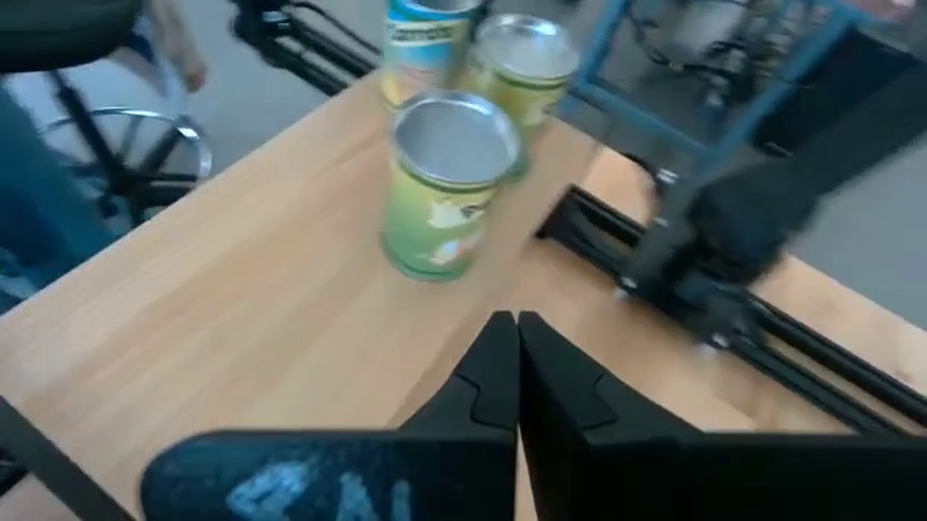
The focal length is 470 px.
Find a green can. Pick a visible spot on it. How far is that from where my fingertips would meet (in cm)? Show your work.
Where the fingertips would meet: pixel (507, 338), depth ≈ 10.9 cm
Green can: pixel (523, 58), depth ≈ 29.4 cm
Forward = object depth − fingertip depth = 29.4 − 10.9 = 18.5 cm
Right of the fingertips ≈ 2.8 cm
Down from the fingertips ≈ -14.4 cm
Distance = √(forward² + right² + down²) = √(18.5² + 2.8² + (-14.4)²) = 23.6 cm
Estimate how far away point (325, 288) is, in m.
0.287
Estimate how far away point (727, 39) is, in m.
1.782
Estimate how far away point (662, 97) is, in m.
1.764
